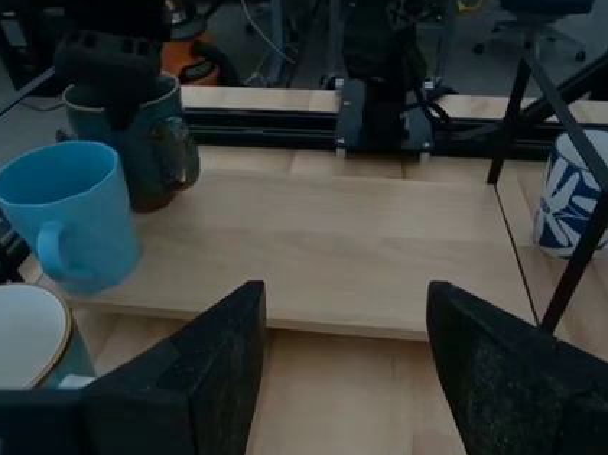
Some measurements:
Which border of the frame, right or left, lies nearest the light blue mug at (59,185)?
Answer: Left
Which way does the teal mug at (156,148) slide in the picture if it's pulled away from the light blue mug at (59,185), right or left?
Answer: Right
